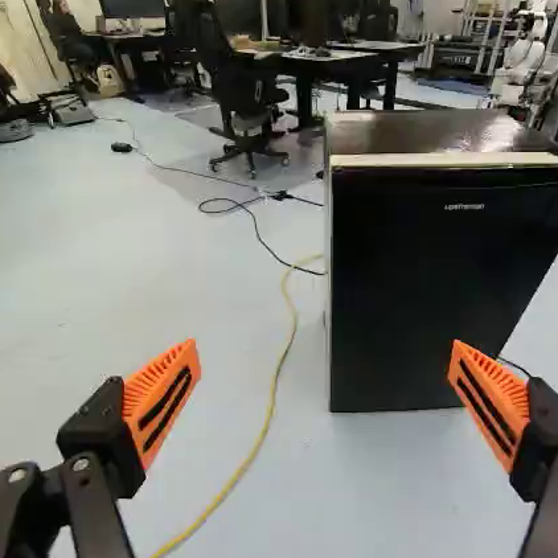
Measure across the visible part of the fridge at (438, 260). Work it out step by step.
True size ≈ 45.0 cm
Endpoints: (329, 261), (554, 259)
Apparent size = √((554 − 329)² + (261 − 259)²) = 225 px
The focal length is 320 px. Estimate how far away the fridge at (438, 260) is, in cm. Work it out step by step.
Depth = focal length × true size / apparent size = 320 × 45.0 / 225 = 64.0 cm
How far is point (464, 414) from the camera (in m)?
1.00
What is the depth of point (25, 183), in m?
2.42
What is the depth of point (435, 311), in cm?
71.4
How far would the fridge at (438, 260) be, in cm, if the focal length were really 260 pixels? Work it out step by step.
Depth = focal length × true size / apparent size = 260 × 45.0 / 225 = 52.0 cm
